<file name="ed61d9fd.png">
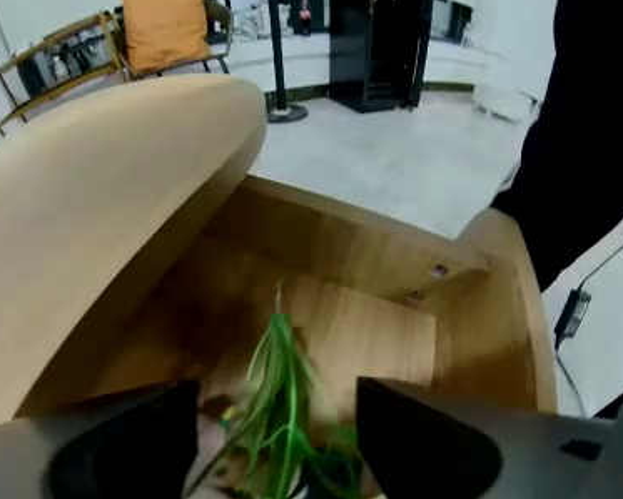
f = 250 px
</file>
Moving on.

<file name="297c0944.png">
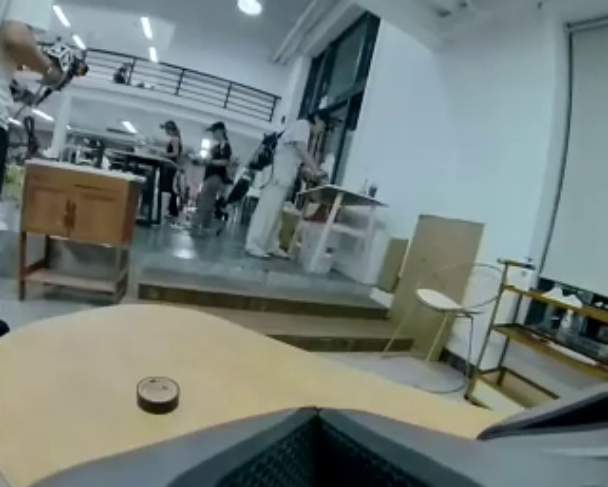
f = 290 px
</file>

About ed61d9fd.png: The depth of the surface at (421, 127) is 1.25 metres.
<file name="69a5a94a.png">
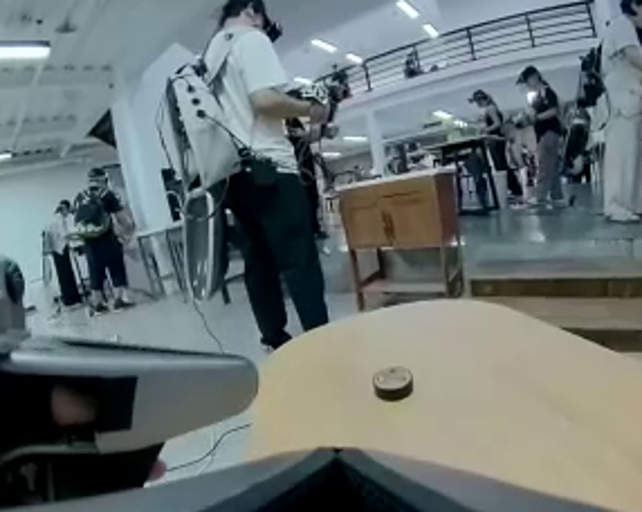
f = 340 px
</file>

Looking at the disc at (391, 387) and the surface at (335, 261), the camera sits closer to the disc at (391, 387).
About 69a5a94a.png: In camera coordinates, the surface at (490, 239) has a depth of 2.08 metres.
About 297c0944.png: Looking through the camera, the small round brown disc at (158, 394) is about 0.31 metres away.
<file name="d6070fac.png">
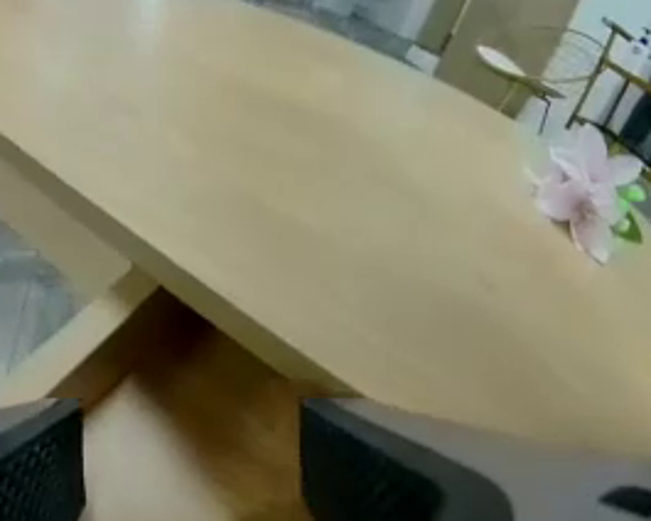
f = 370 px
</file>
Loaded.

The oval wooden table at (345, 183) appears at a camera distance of 0.19 metres.
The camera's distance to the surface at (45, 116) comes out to 0.13 metres.
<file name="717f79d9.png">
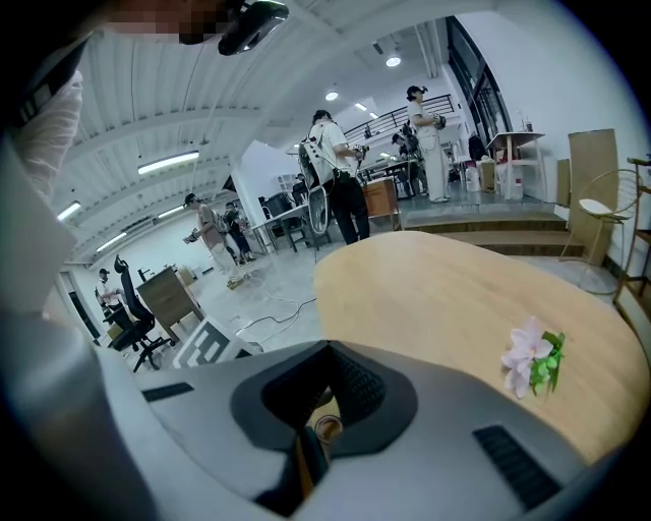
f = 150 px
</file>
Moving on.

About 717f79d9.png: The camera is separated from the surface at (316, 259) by 2.19 metres.
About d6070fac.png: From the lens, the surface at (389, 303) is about 0.14 metres away.
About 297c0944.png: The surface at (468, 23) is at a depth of 1.98 metres.
